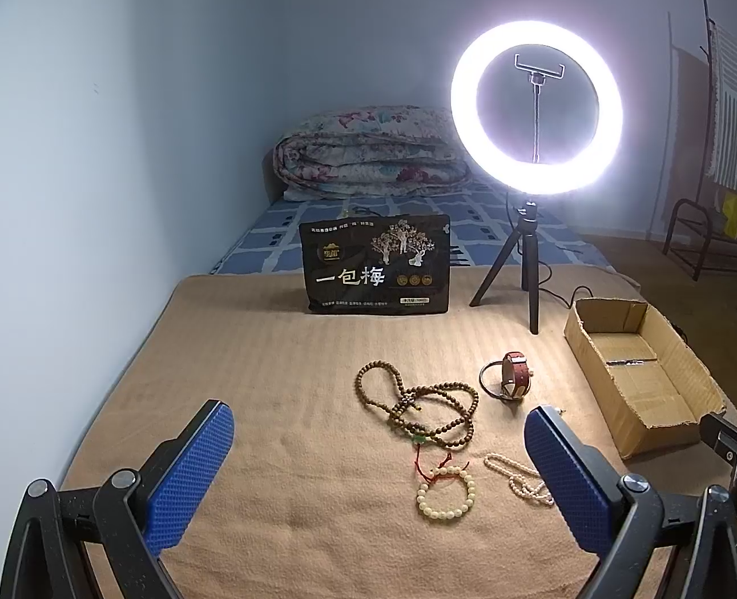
The nearer to the camera, of the spot at pixel [149, 276] and the spot at pixel [244, 234], is the spot at pixel [149, 276].
The spot at pixel [201, 230] has a depth from the camera of 75cm.
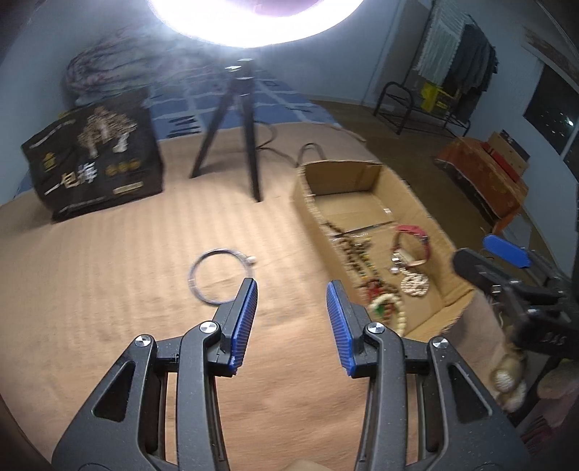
The nearer to the camera, of the spot at pixel [140, 86] and the spot at pixel [392, 296], is the spot at pixel [392, 296].
The spot at pixel [450, 319] has a depth from the camera of 19cm.
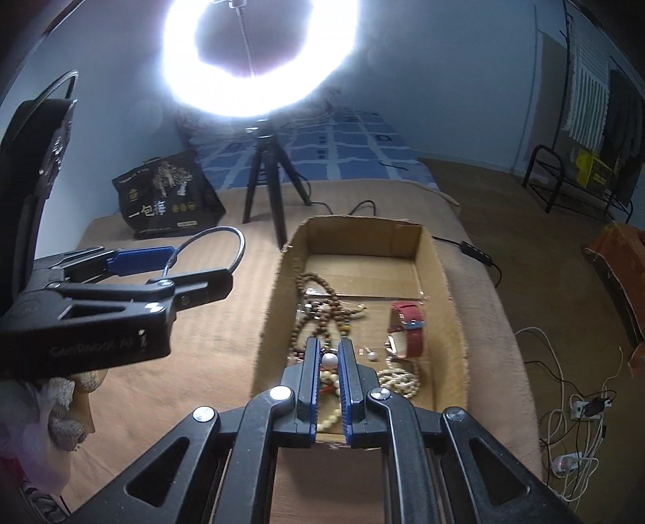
The nearer to the camera, of the spot at pixel [285, 459] and the spot at pixel [304, 236], is the spot at pixel [285, 459].
The spot at pixel [138, 277] has a depth from the camera of 36cm.
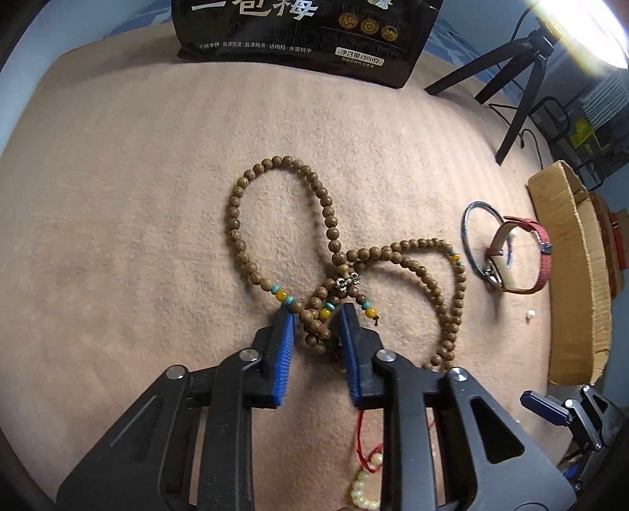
The nearer to the camera, of the spot at pixel [211, 210] and the spot at pixel [205, 105], is the spot at pixel [211, 210].
The spot at pixel [219, 423] has a depth from the camera of 5cm.
